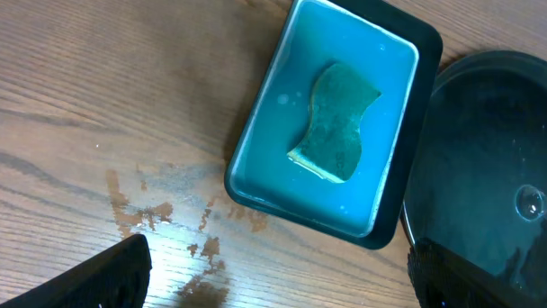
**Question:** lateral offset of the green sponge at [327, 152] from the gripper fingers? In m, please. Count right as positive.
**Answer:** 0.05

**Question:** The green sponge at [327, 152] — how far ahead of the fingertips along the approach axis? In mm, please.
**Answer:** 203

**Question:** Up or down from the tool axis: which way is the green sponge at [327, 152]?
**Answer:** down

